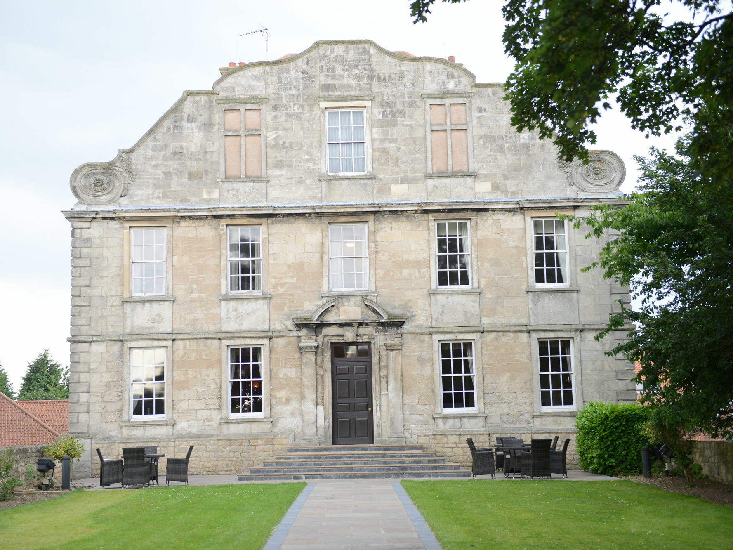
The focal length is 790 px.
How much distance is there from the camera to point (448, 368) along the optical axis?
19.6 metres

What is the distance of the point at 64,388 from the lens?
50357mm

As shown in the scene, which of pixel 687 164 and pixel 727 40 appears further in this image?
pixel 687 164

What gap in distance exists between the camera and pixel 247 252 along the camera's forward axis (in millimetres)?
19848

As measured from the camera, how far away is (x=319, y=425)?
19074 mm

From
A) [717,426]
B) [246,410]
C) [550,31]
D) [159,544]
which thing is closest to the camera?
[550,31]

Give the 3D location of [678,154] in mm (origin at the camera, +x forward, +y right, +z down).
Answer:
(13819, 5426, -2087)

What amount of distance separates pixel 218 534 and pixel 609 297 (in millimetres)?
12647

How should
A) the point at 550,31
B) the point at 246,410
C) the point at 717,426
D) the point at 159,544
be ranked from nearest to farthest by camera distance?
the point at 550,31
the point at 159,544
the point at 717,426
the point at 246,410

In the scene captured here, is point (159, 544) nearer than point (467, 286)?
Yes

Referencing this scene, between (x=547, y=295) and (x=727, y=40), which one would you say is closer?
(x=727, y=40)

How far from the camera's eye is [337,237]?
65.4ft

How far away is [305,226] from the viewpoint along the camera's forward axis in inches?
780

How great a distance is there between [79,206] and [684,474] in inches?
604

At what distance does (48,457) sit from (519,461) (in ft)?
33.8

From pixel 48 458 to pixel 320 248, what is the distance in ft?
26.0

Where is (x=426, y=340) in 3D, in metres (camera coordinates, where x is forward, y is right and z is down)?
(19.47, 1.47, 1.61)

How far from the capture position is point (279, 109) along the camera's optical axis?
2024 centimetres

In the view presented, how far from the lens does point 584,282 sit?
19.8 m

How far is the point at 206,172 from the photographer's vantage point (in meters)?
20.0

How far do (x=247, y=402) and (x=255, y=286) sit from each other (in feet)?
9.47

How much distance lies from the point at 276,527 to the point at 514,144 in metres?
12.7

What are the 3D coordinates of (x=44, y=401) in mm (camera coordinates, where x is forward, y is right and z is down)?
(32510, -13397, 5266)
